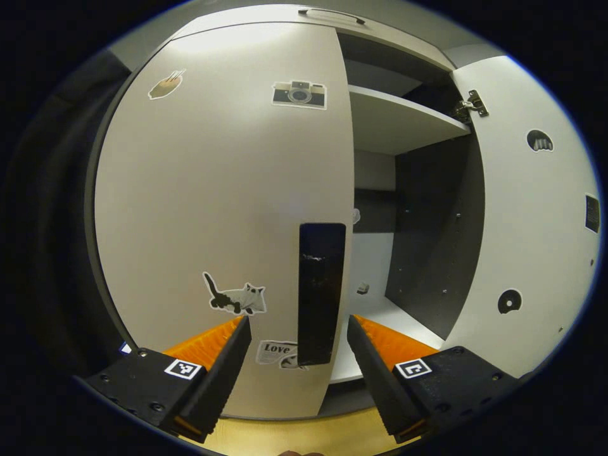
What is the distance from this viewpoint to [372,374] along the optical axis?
0.242 feet

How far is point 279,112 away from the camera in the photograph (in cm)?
13.6

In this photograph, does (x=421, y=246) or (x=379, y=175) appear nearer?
(x=421, y=246)

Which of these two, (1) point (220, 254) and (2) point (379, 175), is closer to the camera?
(1) point (220, 254)

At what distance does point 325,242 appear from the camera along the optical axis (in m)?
0.119

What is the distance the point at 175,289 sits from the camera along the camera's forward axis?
0.138 m

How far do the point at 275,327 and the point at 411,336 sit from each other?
312 mm

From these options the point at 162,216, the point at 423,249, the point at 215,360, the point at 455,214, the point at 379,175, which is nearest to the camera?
the point at 215,360

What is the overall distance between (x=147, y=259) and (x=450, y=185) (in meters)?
0.431

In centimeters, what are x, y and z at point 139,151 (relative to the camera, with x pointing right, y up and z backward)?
(-13.8, 7.4, -11.6)

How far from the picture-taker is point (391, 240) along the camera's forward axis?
1.614ft

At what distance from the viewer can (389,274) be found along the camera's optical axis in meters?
0.499

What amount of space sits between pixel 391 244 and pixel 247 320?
0.452m

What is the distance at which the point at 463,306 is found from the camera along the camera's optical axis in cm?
23.0

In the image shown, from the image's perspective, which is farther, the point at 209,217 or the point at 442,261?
the point at 442,261

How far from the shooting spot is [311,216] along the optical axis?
0.491 feet

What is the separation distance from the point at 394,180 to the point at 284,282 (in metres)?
0.440

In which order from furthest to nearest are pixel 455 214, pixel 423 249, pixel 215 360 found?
1. pixel 423 249
2. pixel 455 214
3. pixel 215 360

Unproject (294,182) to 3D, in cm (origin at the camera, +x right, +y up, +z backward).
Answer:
(-0.7, 3.8, -14.5)

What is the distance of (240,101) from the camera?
0.129 m

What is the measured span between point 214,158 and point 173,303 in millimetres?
142

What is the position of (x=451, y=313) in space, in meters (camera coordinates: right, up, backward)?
(0.263, -0.169, -0.257)

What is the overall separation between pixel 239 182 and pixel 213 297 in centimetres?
10.6
